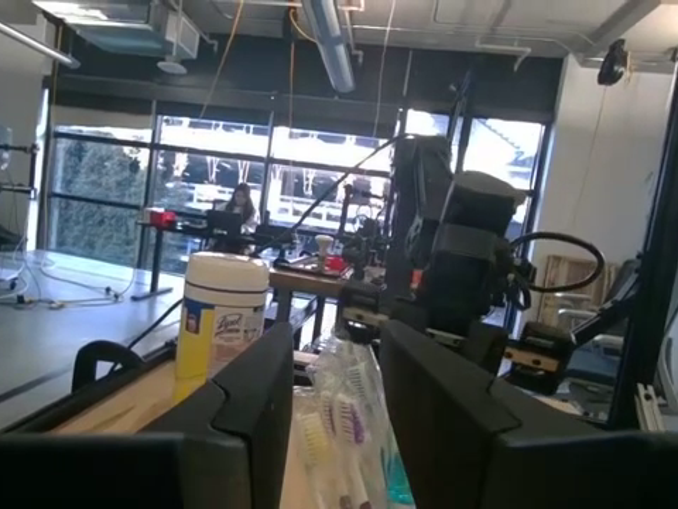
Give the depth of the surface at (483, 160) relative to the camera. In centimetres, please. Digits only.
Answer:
475.0
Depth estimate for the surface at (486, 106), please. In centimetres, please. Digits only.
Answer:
464.6
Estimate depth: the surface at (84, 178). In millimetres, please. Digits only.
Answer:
4904
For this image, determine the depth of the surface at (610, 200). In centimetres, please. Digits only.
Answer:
442.0
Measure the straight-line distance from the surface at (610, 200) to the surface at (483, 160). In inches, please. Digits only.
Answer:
46.6
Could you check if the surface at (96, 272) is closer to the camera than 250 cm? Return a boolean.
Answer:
false
